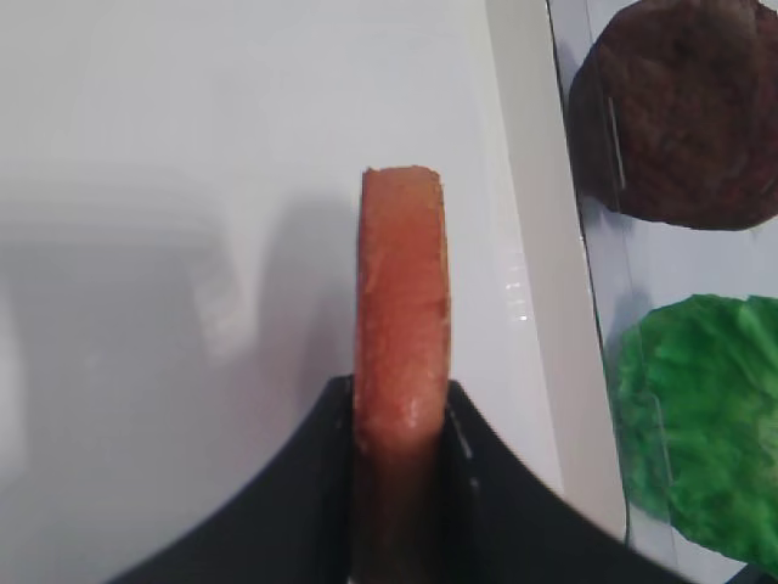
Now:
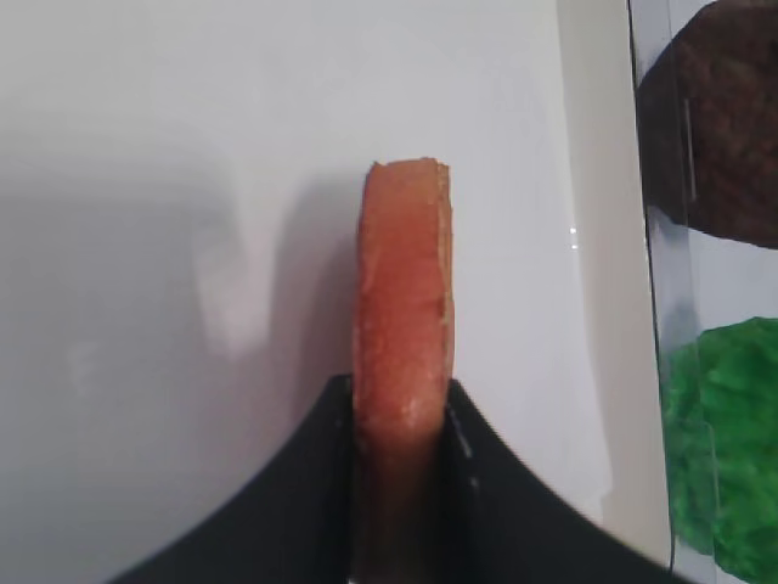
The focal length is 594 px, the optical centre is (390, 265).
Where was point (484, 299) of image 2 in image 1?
hidden
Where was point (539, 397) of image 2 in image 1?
[491, 377]
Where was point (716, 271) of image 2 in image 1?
[665, 257]
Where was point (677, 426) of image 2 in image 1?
[631, 401]
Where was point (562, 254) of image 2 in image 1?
[506, 245]
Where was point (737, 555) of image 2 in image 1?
[697, 522]
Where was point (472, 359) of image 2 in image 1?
hidden
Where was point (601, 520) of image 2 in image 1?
[561, 492]
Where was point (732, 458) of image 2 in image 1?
[683, 428]
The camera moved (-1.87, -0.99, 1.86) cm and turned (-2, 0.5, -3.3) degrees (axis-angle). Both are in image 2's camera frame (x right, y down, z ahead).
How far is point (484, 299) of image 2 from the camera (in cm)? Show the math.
In image 1: hidden, so can't triangulate
Depth by eye ≈ 20.2 cm
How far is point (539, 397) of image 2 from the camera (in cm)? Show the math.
In image 1: (491, 377)
Lens distortion: small
With the camera's turn undone = (491, 377) rotated by (2, -0.5, 3.3) degrees = (479, 361)
Parallax in x = 479 - 539 = -60 px
Pixels from centre = 479 - 390 = 89 px
Depth = (focal length · move right - pixels from centre · move ahead) / parallax = (594 · (-1.87) - 89 · 1.86) / (-60) = (-1110.78 - 165.54) / (-60) = -1276.32 / (-60) = 21.3 cm
